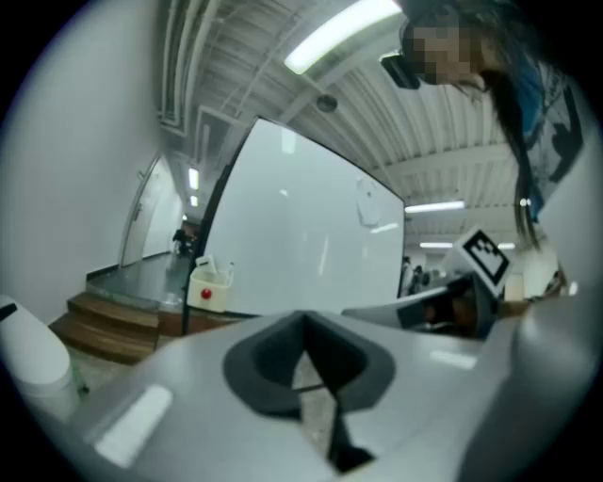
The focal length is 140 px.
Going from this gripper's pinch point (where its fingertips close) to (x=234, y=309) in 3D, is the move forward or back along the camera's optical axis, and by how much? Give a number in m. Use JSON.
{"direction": "forward", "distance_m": 0.366}

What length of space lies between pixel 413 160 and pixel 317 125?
151.7cm

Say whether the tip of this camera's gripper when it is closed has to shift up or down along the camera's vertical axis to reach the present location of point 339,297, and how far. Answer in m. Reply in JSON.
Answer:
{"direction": "down", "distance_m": 0.233}

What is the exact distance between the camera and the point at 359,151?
1908 mm

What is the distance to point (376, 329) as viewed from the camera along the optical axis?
65mm

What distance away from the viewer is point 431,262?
3.214 meters

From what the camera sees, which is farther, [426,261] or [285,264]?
[426,261]

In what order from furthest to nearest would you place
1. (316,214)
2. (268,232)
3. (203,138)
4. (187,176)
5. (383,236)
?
(187,176) > (203,138) > (383,236) > (316,214) > (268,232)

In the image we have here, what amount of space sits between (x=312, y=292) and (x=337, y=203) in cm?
45.6

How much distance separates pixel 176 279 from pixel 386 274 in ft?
11.078

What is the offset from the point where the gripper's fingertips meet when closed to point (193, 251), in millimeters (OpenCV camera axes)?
(-390, -16, 318)

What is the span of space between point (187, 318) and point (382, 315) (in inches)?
24.32

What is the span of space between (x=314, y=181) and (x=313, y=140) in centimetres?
26.0

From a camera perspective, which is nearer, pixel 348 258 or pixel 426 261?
pixel 348 258

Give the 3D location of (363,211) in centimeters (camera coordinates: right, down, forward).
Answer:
(35.6, -17.5, 78.5)

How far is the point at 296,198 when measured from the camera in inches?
24.24

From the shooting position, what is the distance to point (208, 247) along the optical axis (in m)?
0.457

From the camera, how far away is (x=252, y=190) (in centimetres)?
54.0

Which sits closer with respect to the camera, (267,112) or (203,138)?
(267,112)

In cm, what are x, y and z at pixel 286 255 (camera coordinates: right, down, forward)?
(-6.4, 6.0, 57.9)

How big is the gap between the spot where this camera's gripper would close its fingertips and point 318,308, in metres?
0.578

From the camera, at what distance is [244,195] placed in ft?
1.722

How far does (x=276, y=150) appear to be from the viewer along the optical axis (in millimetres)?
593

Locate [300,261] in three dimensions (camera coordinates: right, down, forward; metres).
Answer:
(-0.010, 0.086, 0.601)

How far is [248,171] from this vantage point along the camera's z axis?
536mm

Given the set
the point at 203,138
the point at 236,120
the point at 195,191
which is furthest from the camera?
the point at 195,191

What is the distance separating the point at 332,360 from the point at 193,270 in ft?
1.675
